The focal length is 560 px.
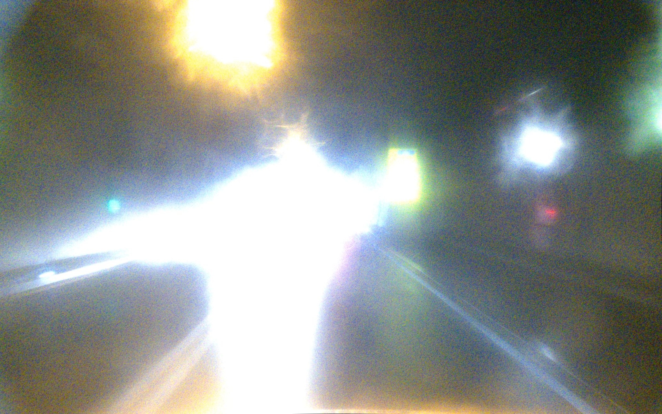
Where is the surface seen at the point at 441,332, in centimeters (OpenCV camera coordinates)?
(611, 714, 3234)

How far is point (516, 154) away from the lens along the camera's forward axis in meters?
13.7

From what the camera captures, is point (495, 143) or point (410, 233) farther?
point (410, 233)

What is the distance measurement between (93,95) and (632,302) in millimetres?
13392

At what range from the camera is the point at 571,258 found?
1338cm

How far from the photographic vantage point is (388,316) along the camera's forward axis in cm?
3283

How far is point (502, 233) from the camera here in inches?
760

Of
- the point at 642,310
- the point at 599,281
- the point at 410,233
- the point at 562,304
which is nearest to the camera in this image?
the point at 642,310

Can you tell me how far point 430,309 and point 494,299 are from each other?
78.3 ft

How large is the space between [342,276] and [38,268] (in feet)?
73.6

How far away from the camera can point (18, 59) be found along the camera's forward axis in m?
11.0

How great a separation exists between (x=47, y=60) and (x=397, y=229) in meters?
23.7

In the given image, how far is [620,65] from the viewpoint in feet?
36.0

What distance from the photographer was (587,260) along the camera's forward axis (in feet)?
42.0

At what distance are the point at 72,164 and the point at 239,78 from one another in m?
4.87

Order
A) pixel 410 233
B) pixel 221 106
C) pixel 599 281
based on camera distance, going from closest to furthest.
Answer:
pixel 599 281 < pixel 221 106 < pixel 410 233

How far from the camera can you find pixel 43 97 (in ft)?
41.6

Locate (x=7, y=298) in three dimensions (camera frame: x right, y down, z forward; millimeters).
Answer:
(-5161, 1420, 8722)

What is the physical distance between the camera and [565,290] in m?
9.79

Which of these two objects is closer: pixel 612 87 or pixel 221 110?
pixel 612 87

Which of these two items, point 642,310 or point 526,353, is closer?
point 526,353

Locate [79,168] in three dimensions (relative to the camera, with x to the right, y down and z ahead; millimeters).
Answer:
(-6978, -903, 15117)

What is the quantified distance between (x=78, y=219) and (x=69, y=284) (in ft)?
16.7
